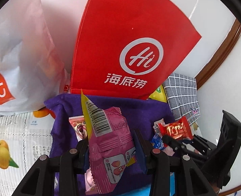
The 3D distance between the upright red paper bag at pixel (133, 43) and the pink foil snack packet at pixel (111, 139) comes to 13.7 cm.
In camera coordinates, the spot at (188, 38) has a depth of 14.8 cm.
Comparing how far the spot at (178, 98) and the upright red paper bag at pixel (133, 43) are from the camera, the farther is the spot at (178, 98).
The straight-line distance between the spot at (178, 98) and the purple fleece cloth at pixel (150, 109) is 15.7 cm.
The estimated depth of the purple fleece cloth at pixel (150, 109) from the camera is 31.3 cm.
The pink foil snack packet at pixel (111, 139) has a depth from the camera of 8.8 cm.
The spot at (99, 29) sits 11.3 cm from the camera.
